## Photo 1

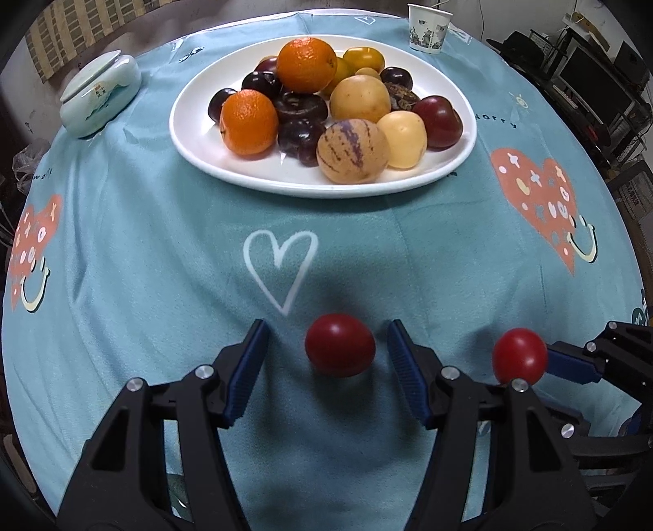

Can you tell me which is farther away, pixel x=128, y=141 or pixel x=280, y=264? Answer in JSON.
{"answer": "pixel x=128, y=141"}

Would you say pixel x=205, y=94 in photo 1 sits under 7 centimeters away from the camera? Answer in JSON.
{"answer": false}

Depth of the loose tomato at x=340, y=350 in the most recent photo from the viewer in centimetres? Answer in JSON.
{"answer_cm": 10.2}

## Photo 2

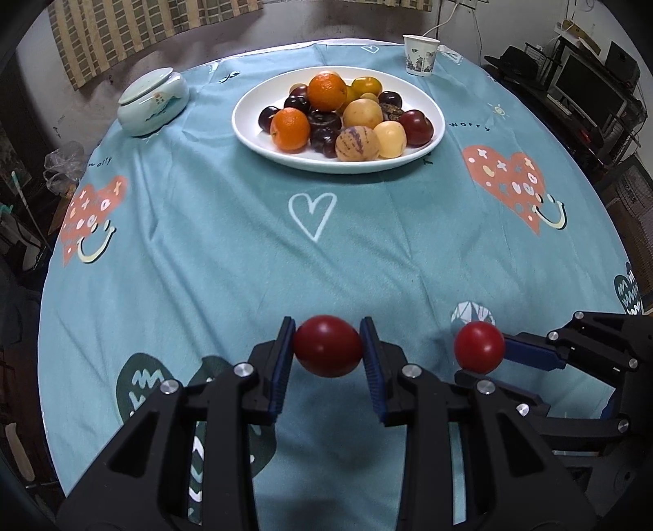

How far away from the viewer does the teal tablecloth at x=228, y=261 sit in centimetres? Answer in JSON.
{"answer_cm": 19.6}

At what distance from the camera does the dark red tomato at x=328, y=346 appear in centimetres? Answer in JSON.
{"answer_cm": 10.2}

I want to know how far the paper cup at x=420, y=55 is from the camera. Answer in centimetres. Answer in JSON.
{"answer_cm": 32.6}

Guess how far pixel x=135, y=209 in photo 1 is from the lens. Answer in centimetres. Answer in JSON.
{"answer_cm": 14.5}

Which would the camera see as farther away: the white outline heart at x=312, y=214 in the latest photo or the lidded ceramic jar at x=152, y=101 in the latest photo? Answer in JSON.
{"answer": "lidded ceramic jar"}

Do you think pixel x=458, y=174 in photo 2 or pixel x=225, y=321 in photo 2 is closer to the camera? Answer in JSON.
{"answer": "pixel x=225, y=321 in photo 2"}

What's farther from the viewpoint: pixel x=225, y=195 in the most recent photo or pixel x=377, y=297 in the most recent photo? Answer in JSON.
{"answer": "pixel x=225, y=195 in the most recent photo"}

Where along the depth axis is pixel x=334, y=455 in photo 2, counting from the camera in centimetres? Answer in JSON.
{"answer_cm": 13.0}

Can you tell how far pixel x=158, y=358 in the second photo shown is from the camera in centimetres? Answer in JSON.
{"answer_cm": 15.5}

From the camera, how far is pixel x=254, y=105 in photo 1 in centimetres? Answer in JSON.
{"answer_cm": 12.8}

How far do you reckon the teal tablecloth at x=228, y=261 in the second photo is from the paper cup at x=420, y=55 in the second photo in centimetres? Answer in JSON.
{"answer_cm": 47.6}

